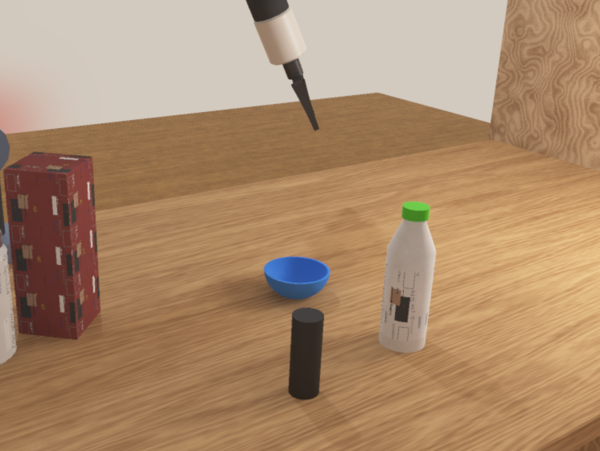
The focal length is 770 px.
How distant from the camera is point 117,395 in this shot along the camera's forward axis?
30.17 inches

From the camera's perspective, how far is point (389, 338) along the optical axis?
87.5cm

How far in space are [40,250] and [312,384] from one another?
329 millimetres

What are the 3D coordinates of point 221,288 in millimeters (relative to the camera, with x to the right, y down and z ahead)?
(-103, 83, 1006)

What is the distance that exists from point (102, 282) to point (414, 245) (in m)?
0.43

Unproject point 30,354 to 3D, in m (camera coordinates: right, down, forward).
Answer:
(-0.293, 0.141, 0.831)

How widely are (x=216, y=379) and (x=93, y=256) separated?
0.22 m

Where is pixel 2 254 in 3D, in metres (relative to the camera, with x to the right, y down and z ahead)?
(-0.303, 0.029, 0.776)

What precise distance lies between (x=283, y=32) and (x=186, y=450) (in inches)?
27.58

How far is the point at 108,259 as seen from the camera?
1075 mm

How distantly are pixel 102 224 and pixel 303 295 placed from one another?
0.40m

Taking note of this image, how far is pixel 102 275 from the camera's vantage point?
102.5cm

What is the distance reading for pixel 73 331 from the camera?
861mm

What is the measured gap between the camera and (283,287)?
0.96 metres

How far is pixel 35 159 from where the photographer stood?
84.0cm

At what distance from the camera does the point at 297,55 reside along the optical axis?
3.933 feet

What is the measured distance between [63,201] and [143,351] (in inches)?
7.35

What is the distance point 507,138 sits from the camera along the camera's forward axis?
1.79 m

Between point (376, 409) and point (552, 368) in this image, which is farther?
point (552, 368)
